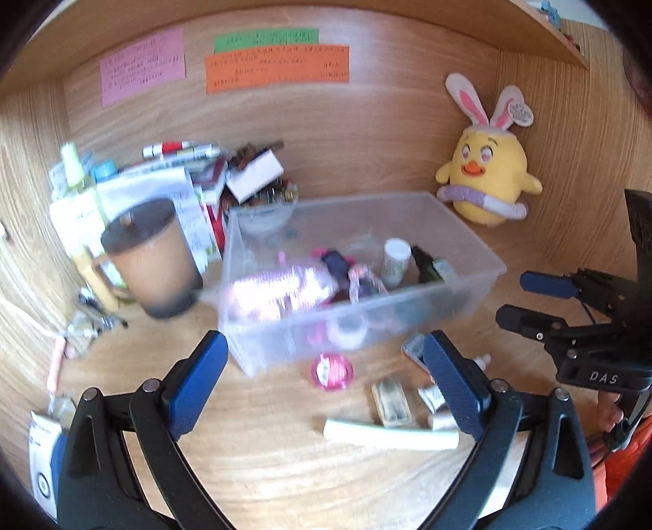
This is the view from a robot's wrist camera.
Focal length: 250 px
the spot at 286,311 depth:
0.151 meters
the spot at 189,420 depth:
0.063 meters
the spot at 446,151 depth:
0.415 meters
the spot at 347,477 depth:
0.136 meters
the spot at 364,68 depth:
0.291 meters
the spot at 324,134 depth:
0.353 meters
